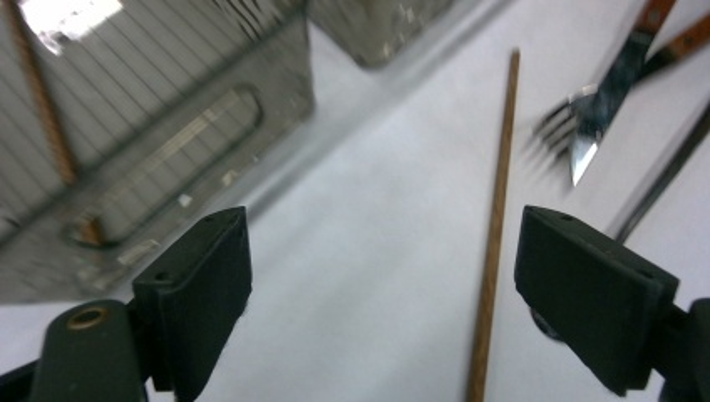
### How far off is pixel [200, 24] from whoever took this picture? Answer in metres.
Approximately 0.207 metres

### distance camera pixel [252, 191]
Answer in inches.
Approximately 7.3 inches

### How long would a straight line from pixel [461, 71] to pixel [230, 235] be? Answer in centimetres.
Approximately 17.4 centimetres

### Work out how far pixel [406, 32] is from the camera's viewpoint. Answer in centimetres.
Approximately 19.5 centimetres

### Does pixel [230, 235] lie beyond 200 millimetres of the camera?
No

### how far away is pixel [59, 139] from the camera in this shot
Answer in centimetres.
Approximately 18.4 centimetres

